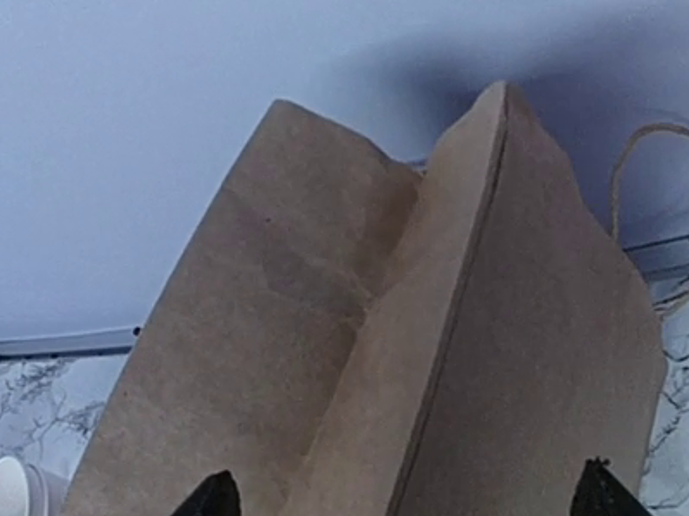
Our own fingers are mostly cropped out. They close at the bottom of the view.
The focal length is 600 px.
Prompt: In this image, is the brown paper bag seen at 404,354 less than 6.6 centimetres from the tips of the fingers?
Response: Yes

